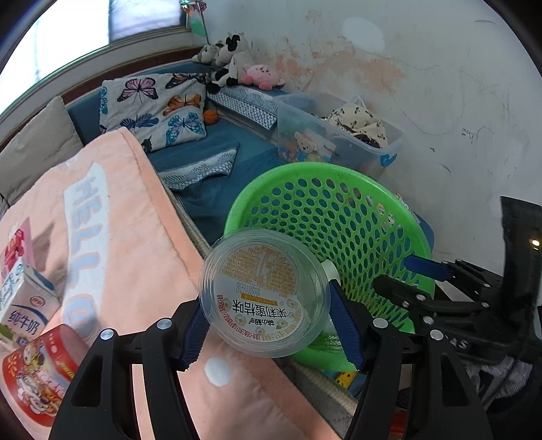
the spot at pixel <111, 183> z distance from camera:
10 in
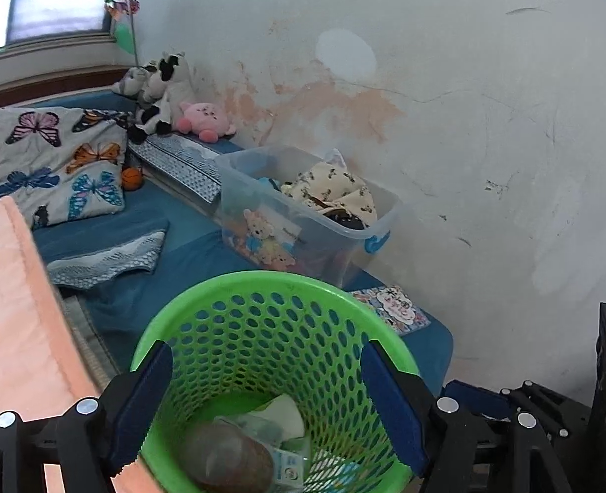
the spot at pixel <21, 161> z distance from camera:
26 in
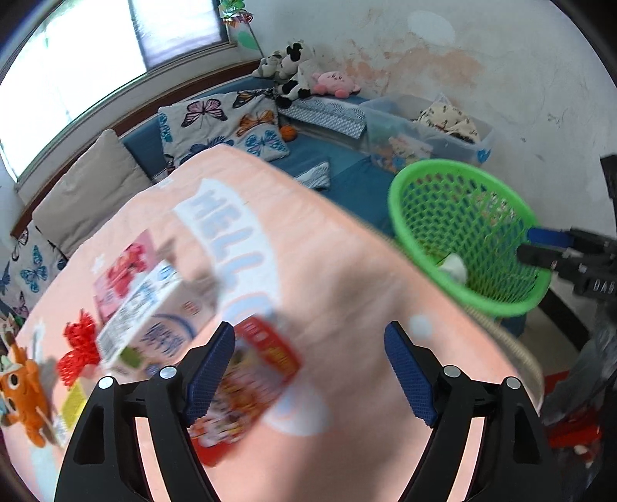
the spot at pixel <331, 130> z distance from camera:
37 in
